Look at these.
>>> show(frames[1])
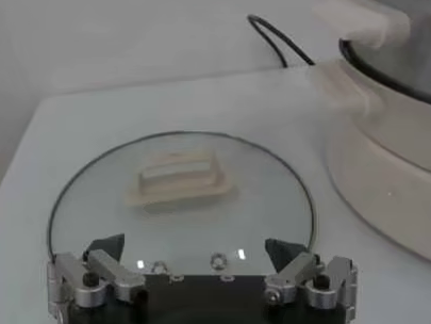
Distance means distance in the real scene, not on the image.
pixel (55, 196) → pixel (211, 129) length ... 22.1 centimeters
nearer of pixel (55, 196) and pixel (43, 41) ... pixel (55, 196)
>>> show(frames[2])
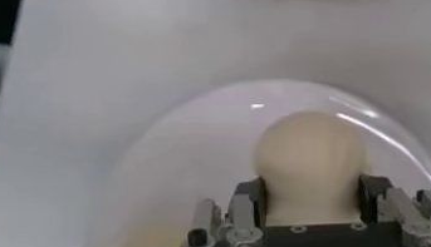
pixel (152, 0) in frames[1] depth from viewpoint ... 53.2 centimeters
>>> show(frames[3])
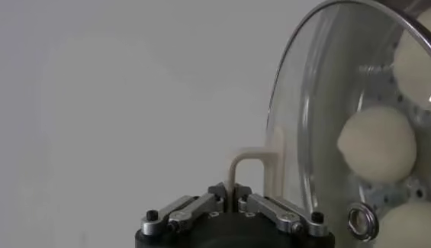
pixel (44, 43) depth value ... 48.3 centimeters
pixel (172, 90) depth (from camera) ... 49.2 centimeters
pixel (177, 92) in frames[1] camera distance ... 57.7 centimeters
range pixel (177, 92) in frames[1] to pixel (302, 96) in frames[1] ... 19.9 centimeters
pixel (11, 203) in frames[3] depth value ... 50.1 centimeters
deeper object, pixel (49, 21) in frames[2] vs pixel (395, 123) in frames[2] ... pixel (49, 21) in frames[2]
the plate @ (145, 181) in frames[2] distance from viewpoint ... 36.2 centimeters
